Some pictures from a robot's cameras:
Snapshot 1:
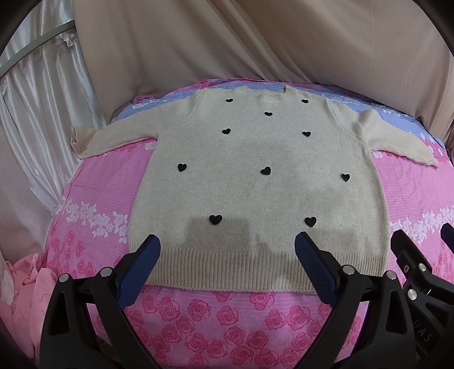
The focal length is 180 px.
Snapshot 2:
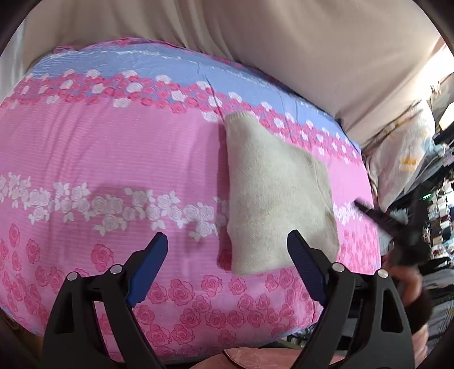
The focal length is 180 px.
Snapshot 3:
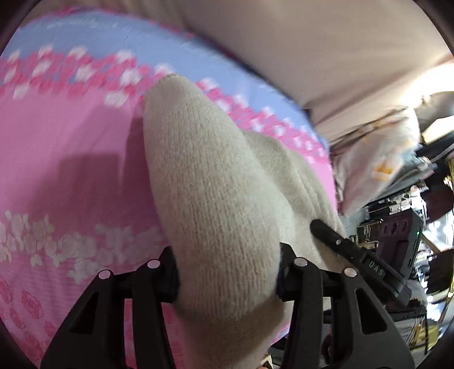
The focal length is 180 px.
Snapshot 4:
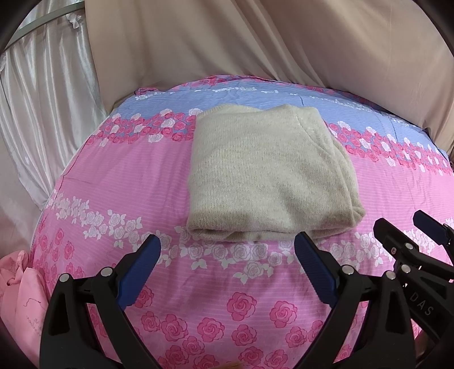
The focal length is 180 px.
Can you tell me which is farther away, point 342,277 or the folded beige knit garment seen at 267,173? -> the folded beige knit garment seen at 267,173
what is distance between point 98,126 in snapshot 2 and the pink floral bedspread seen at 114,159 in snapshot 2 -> about 8.3 centimeters
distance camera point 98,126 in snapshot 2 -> about 24.9 centimeters
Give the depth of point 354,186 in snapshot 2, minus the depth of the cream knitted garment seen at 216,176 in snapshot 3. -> 48.4 centimeters
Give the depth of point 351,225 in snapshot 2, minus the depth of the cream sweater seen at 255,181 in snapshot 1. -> 19.2 centimeters
